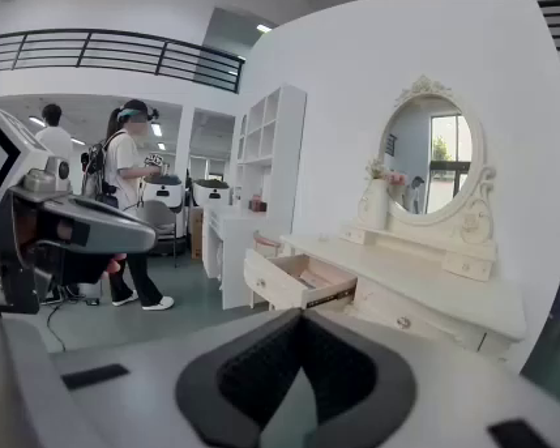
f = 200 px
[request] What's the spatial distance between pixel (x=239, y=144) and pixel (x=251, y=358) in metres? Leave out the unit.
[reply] 2.56
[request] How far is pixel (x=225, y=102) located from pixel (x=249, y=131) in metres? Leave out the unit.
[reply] 2.02
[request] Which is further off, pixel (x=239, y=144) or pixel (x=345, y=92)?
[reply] pixel (x=239, y=144)
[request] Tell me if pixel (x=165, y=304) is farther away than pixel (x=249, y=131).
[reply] no
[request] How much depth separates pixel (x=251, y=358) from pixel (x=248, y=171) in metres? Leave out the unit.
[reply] 2.05
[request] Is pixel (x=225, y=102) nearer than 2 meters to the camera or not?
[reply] no
